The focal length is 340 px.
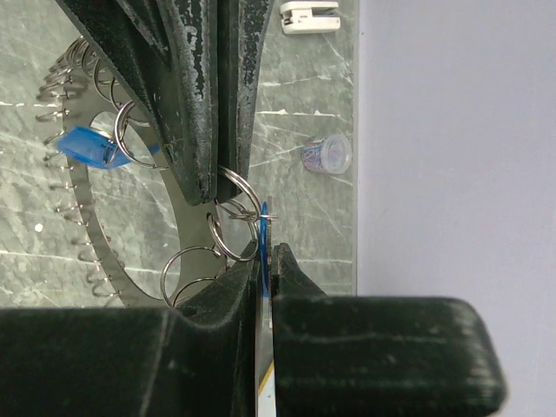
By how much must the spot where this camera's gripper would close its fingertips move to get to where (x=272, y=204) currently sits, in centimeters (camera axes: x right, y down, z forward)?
(-1.5, -1.9, 36.8)

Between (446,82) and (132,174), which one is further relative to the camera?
(446,82)

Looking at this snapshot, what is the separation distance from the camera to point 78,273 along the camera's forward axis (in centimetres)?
36.0

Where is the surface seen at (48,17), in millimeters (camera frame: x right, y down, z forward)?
(-222, -177, 317)

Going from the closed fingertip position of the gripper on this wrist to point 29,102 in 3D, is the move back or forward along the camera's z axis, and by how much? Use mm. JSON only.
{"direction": "forward", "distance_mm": 166}

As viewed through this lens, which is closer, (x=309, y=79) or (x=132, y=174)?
(x=132, y=174)

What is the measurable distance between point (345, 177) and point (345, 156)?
3.81 inches

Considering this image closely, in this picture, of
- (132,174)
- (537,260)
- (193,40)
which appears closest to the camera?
(193,40)

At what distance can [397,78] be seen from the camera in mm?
570

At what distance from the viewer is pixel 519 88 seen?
0.439 metres

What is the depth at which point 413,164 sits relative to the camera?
1.877ft

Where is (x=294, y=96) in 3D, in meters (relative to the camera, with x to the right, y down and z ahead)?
(0.016, -0.166, 0.520)

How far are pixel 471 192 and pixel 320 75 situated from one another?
29.4 cm

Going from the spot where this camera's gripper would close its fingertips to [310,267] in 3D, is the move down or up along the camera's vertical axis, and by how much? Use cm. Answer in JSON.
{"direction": "down", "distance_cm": 8.8}

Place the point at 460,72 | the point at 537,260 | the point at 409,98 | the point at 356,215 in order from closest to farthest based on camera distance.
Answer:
the point at 537,260, the point at 460,72, the point at 409,98, the point at 356,215

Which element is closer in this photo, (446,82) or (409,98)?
(446,82)

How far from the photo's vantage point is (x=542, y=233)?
441 millimetres

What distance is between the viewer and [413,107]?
0.557 m

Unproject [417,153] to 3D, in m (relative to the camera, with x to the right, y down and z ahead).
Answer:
(0.220, -0.087, 0.564)

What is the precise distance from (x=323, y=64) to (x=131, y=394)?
0.580 m

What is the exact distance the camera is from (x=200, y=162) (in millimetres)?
86

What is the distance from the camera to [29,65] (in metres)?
0.313

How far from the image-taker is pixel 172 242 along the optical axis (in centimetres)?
42.3

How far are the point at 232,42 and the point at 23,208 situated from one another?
1.129 ft

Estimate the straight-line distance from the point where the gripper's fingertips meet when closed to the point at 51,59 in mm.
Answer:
320

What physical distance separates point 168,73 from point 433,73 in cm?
53.7
